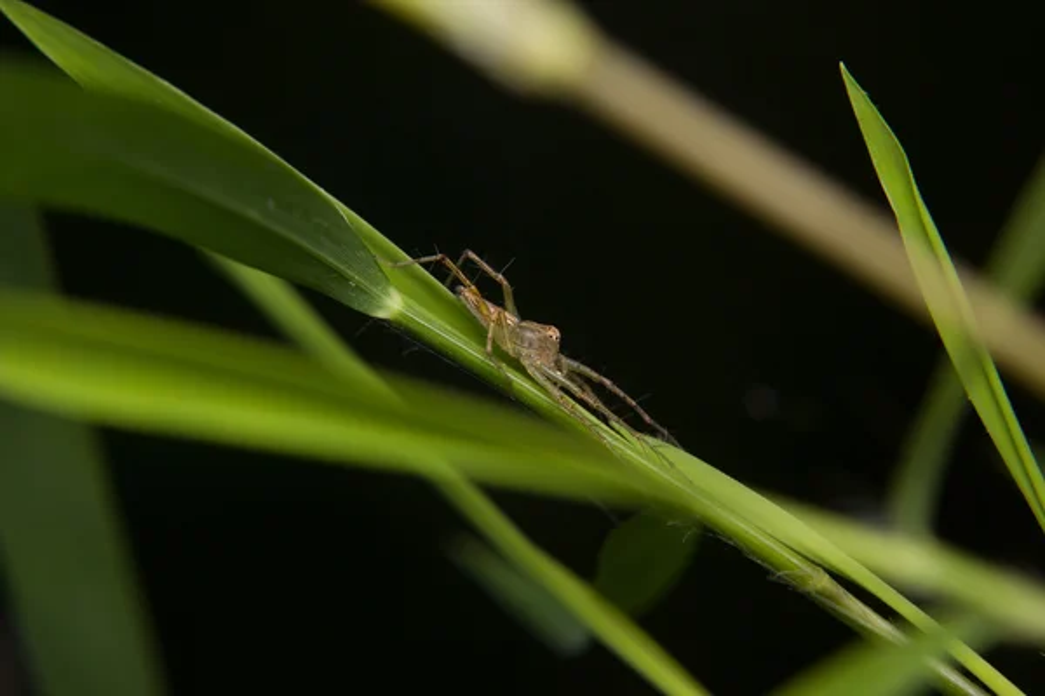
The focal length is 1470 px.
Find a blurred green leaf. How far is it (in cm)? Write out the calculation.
Position in the image: (521, 597)
Opposite edges: (455, 542), (584, 648)
Span in the image = √((584 − 455)² + (648 − 542)²) = 167 px
Actual span ≈ 1.1 cm
Depth = focal length × actual span ÷ span in the image = 1470 × 1.1 ÷ 167 = 9.7 cm
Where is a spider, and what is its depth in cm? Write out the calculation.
Position in the image: (535, 347)
Opposite edges: (424, 256), (678, 444)
Span in the image = √((678 − 424)² + (444 − 256)²) = 316 px
Actual span ≈ 2.0 cm
Depth = focal length × actual span ÷ span in the image = 1470 × 2.0 ÷ 316 = 9.3 cm
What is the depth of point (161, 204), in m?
0.05
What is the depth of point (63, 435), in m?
0.08
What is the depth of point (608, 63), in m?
0.12
